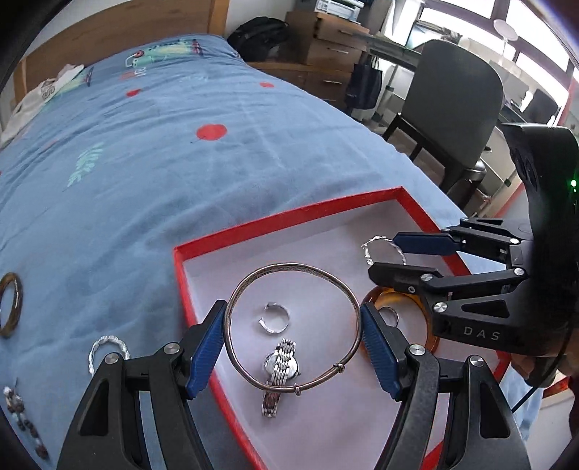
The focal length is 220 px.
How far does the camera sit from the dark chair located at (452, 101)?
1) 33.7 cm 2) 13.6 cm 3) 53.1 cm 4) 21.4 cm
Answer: 3
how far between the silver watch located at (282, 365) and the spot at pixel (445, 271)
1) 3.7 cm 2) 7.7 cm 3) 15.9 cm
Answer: 3
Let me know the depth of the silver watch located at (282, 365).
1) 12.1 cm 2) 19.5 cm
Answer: 1
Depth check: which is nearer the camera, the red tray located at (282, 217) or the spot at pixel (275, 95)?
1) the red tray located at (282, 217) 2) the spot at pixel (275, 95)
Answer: 1
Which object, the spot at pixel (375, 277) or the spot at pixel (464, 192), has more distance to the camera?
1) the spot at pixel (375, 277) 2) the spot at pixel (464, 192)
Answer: 2
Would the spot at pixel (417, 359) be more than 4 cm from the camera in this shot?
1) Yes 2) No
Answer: 1
